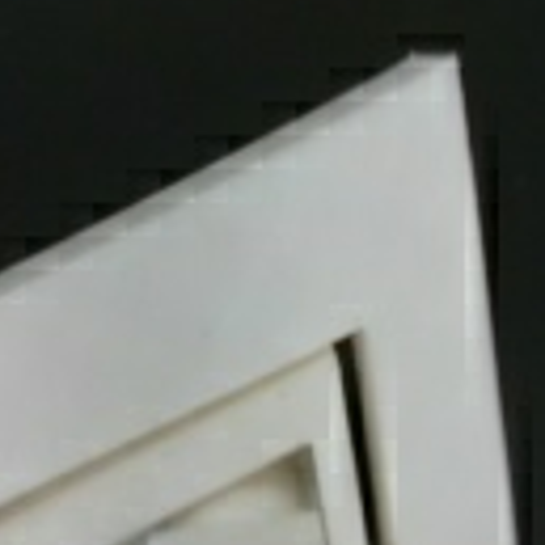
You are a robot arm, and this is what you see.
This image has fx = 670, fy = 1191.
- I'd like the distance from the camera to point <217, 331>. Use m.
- Around 0.116 m.
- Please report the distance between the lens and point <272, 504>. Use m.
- Around 0.119 m.
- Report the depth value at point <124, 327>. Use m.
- Around 0.115 m.
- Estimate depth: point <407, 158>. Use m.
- Around 0.115 m.
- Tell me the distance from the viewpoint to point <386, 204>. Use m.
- Around 0.115 m.
